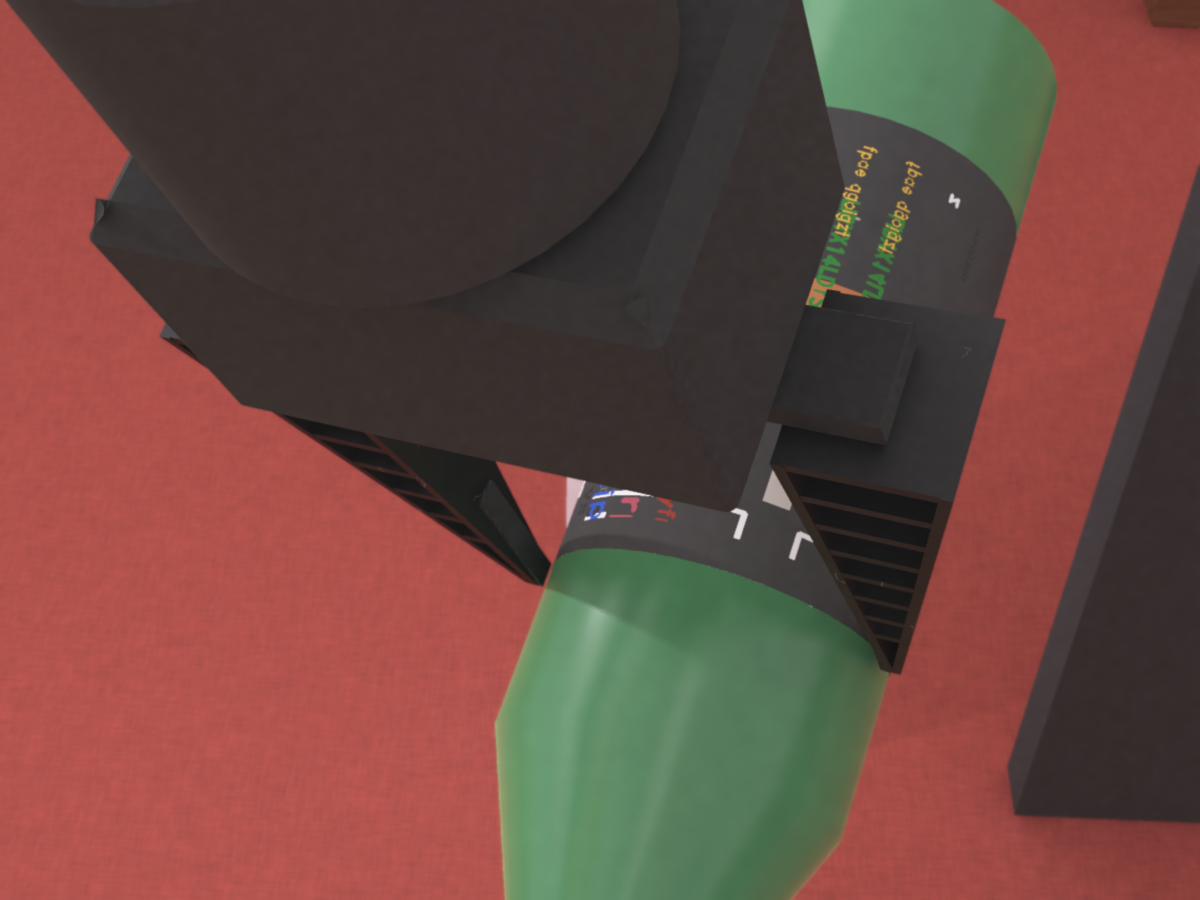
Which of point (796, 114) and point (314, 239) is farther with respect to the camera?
point (796, 114)

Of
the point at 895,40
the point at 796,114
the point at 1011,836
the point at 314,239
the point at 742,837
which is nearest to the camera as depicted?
the point at 314,239

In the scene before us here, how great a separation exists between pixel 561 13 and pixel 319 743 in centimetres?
130.4

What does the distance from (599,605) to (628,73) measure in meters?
0.177

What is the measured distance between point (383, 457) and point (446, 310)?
12.6 cm

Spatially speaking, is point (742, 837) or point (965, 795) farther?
point (965, 795)

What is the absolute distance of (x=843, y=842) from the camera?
1378mm

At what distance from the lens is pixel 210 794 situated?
4.583ft

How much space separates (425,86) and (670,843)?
0.660 ft

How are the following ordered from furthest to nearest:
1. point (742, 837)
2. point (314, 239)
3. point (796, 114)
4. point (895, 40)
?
point (895, 40)
point (742, 837)
point (796, 114)
point (314, 239)

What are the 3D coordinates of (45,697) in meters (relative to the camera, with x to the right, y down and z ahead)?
(-0.453, 0.202, 1.459)

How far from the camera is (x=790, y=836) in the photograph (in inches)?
13.66

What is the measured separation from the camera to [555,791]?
0.347 m

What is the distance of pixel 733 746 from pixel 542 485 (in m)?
1.299

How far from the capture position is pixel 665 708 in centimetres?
34.1

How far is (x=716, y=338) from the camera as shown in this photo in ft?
0.712

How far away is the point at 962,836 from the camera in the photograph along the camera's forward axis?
138.4cm

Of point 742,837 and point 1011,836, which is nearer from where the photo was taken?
point 742,837

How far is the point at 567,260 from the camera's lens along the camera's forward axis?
204 millimetres

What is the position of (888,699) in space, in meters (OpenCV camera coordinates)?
(0.238, 0.206, 1.475)

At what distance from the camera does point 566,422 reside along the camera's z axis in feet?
0.754

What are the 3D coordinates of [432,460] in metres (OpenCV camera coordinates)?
(-0.031, 0.002, 0.331)

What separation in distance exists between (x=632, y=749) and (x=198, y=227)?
168 millimetres
